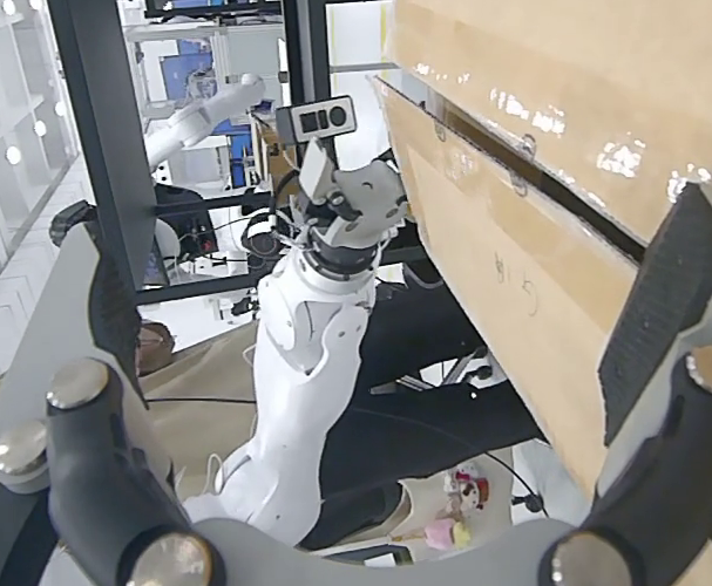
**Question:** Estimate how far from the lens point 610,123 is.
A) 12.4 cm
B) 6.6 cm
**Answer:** A

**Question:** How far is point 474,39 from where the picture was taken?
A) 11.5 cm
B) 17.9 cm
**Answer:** B

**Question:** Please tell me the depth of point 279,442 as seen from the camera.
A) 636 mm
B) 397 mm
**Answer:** A

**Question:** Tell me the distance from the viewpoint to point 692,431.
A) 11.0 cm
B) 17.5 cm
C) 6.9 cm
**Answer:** C

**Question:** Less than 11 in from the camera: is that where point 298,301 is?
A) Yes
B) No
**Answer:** B

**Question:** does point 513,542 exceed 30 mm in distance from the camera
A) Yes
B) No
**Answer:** A

